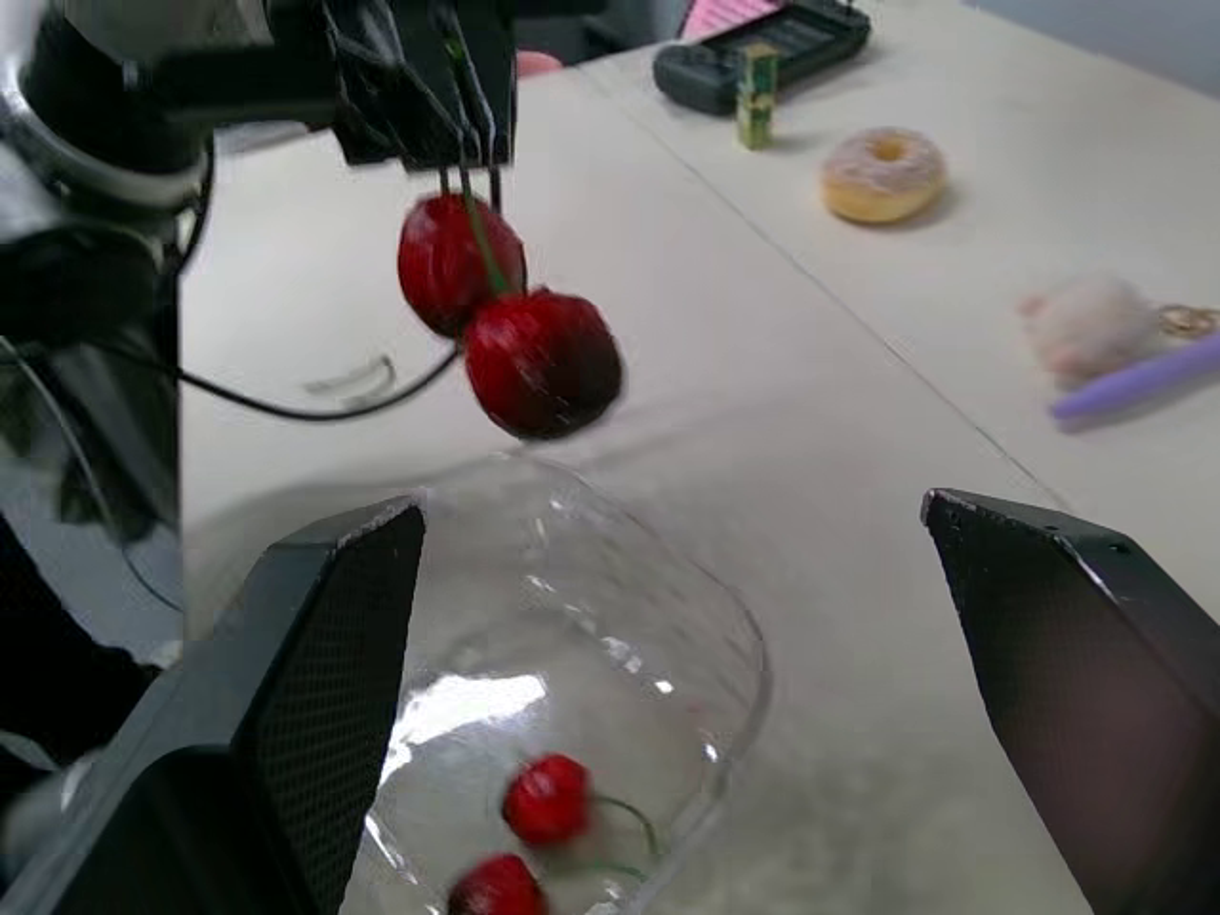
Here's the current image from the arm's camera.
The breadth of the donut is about 8 cm.
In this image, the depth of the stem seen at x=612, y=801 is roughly 27 cm.
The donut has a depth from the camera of 48 cm.
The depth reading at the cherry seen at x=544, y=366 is 13 cm.
